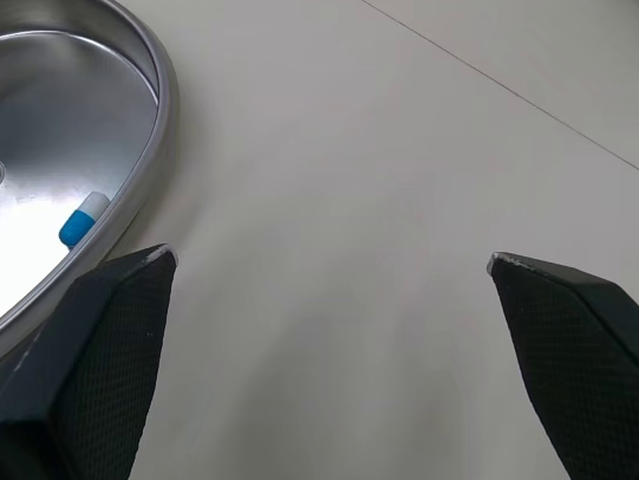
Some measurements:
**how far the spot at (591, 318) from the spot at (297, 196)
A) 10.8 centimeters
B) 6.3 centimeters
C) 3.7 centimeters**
A)

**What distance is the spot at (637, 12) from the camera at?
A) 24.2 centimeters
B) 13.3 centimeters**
A)

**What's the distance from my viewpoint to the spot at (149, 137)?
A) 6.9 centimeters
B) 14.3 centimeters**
B)

